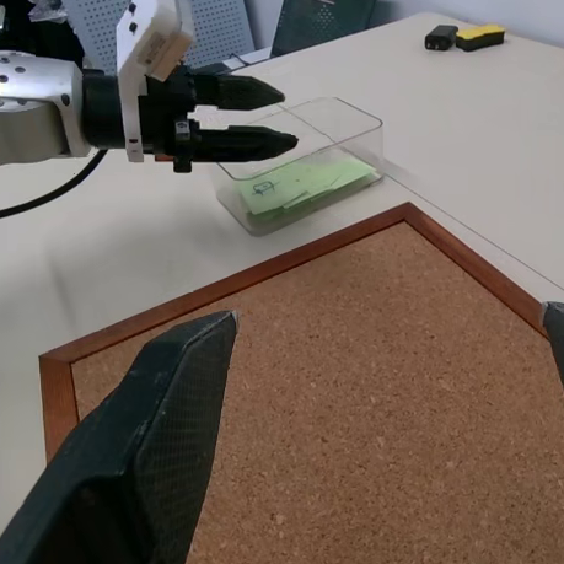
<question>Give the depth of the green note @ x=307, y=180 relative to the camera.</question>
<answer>41.5 centimeters</answer>
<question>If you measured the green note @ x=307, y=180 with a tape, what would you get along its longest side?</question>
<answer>10.7 centimeters</answer>
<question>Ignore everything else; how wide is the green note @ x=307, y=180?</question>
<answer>3.5 centimeters</answer>
